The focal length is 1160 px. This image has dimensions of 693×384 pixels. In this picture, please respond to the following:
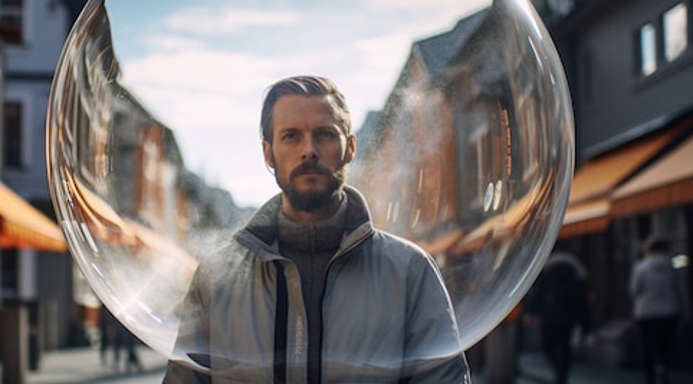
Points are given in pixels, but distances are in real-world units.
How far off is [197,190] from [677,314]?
1079 centimetres

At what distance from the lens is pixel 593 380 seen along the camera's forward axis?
1467cm

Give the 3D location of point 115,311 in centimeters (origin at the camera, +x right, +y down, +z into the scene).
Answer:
(-49, 25, 244)

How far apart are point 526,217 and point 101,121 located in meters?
0.85

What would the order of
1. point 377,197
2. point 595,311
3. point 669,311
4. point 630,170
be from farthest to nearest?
1. point 595,311
2. point 630,170
3. point 669,311
4. point 377,197

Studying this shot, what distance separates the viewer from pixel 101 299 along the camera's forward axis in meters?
2.48

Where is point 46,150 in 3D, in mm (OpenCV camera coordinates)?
(-617, -86, 2364)

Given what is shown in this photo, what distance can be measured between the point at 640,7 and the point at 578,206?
379 centimetres

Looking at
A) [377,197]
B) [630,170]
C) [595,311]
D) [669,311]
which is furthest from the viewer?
[595,311]

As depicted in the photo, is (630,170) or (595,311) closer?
(630,170)

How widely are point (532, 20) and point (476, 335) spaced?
658 mm

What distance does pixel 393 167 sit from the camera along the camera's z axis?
2.10 metres

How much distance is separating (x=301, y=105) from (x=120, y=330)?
1637 cm

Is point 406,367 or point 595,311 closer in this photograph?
point 406,367

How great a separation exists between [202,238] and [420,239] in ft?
1.34

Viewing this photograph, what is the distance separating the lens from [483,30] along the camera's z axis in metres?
2.27

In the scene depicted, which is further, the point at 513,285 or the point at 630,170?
the point at 630,170

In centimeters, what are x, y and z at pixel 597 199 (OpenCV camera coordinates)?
(352, 10, 1629)

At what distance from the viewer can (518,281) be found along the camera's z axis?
239 centimetres

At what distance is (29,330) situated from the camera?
17.2m

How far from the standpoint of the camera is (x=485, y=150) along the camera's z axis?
2201mm

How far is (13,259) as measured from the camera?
1112 inches

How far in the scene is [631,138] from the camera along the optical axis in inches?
702
